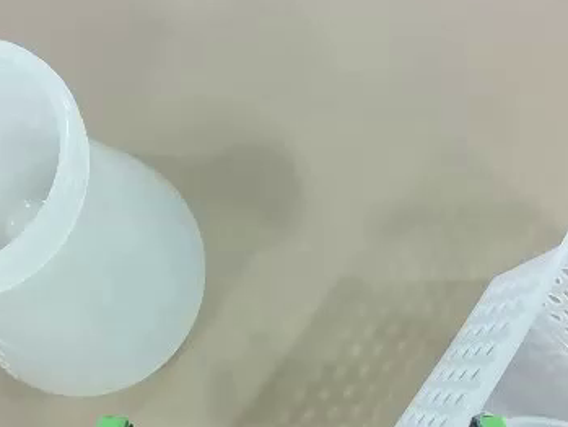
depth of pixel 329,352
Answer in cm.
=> approximately 26 centimeters
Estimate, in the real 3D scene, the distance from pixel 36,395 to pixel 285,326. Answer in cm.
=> approximately 12 centimeters
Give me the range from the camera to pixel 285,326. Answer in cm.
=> approximately 26 centimeters
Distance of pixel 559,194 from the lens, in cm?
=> approximately 30 centimeters
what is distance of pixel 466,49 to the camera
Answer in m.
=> approximately 0.31 meters
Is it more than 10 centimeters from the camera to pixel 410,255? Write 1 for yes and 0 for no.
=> 1
